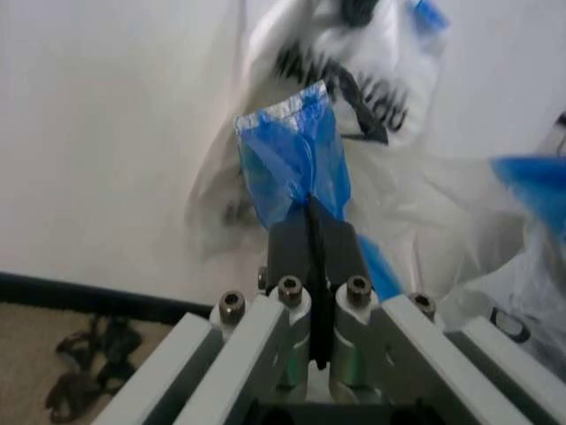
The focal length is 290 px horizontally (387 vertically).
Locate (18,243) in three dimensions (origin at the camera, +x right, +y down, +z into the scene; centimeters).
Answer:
(-41.5, 3.4, 45.0)

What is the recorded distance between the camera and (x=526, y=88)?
52.1 centimetres

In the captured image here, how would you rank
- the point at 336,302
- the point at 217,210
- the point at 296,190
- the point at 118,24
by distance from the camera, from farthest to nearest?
1. the point at 217,210
2. the point at 118,24
3. the point at 296,190
4. the point at 336,302

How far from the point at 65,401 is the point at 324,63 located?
54.1 cm

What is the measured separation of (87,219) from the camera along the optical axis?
45.6 centimetres

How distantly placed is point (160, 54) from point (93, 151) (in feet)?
0.49

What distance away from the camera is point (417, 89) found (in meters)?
0.42

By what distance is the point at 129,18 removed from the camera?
36.0cm

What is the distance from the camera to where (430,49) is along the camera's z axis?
424 millimetres

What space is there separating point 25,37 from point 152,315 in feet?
1.24

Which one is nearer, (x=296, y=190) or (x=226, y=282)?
(x=296, y=190)

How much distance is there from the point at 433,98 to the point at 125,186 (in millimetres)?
519

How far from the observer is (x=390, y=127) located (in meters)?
0.43

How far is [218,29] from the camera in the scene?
15.13 inches

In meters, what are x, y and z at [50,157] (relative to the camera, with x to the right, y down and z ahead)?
(-0.330, -0.062, 0.408)

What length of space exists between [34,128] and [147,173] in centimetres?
14.6

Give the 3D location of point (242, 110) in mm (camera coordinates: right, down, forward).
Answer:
(-46, -94, 345)

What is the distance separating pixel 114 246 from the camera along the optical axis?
48.5 centimetres

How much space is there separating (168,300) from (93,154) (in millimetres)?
240

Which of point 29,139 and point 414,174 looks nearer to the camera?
point 29,139

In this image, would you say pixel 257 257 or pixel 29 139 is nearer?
pixel 29 139

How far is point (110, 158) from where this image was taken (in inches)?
16.75

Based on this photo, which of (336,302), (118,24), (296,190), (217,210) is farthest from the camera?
(217,210)
